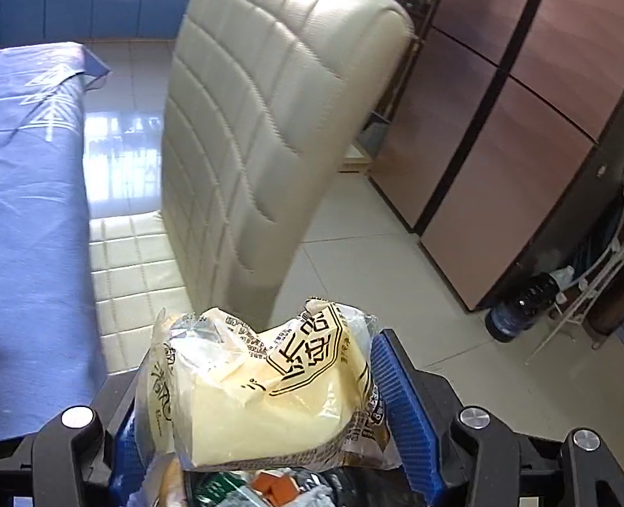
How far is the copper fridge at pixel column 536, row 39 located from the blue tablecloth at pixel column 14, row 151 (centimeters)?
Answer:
136.3
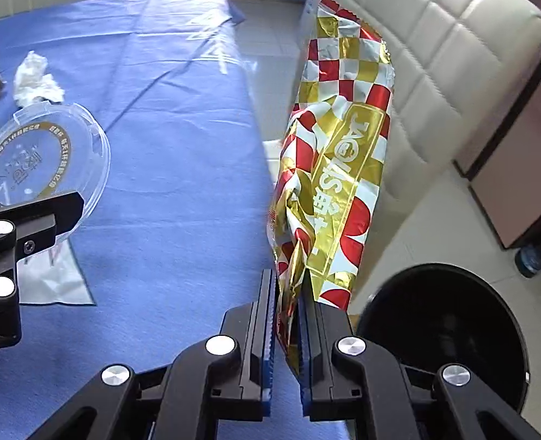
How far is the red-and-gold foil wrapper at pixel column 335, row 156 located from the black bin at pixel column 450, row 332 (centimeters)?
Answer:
35.4
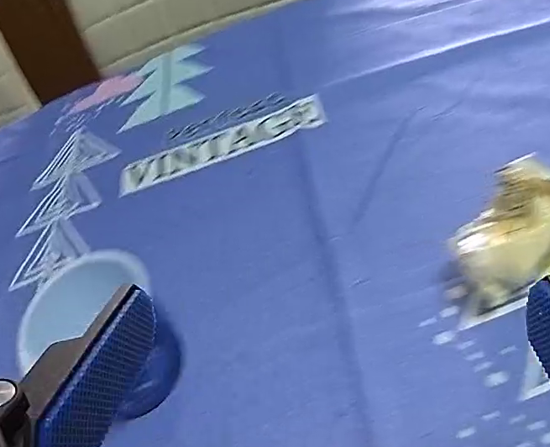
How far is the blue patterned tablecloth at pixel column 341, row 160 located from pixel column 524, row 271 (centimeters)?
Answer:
15.4
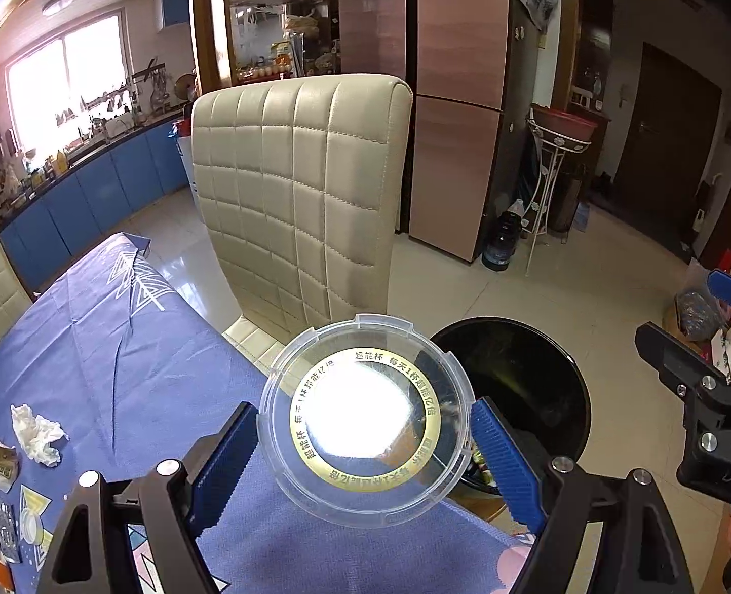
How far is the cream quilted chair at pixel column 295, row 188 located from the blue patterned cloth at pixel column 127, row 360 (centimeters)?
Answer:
27.0
